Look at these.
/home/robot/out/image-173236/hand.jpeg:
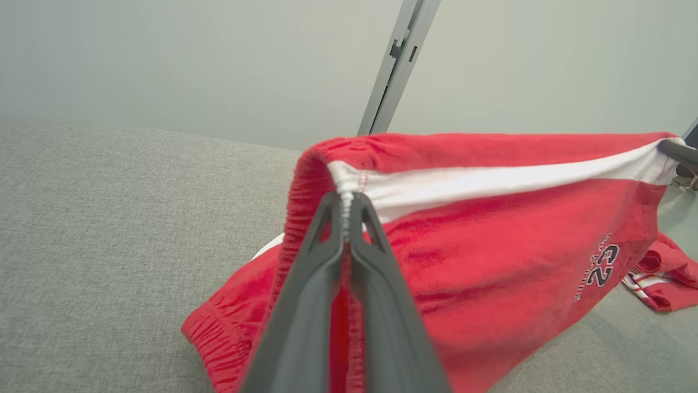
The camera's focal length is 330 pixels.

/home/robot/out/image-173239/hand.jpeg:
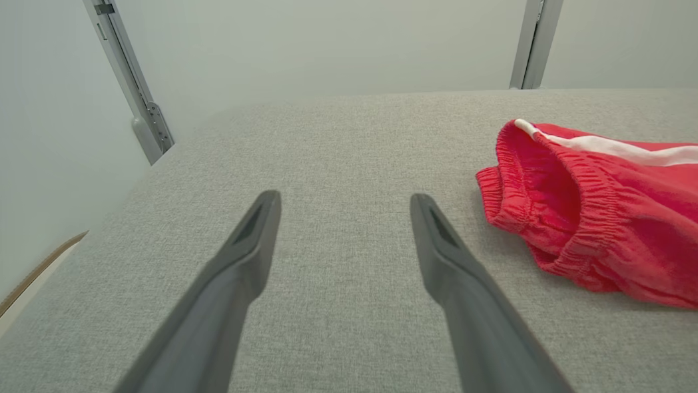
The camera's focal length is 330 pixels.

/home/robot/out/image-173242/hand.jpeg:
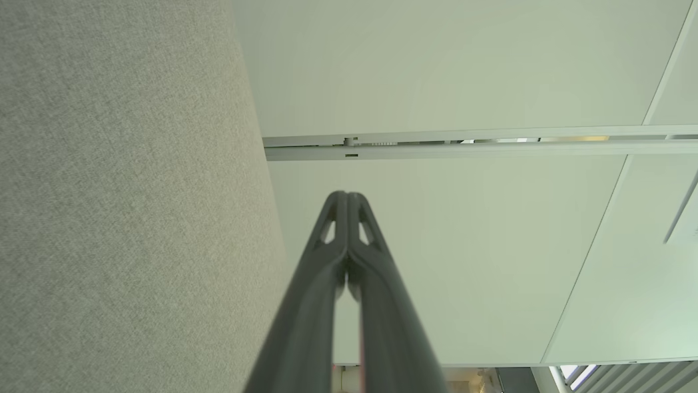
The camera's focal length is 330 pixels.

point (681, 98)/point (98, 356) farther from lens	point (681, 98)
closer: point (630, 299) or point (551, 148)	point (551, 148)
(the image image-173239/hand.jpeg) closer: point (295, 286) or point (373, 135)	point (295, 286)
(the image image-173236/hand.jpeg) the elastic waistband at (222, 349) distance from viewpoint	17.2 centimetres
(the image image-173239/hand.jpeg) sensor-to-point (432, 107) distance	42.5 centimetres
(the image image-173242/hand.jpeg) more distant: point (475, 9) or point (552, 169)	point (552, 169)
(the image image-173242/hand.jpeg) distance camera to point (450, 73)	76.1 centimetres
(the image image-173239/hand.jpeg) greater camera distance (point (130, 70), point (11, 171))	point (130, 70)
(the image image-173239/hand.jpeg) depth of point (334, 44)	77.8 centimetres
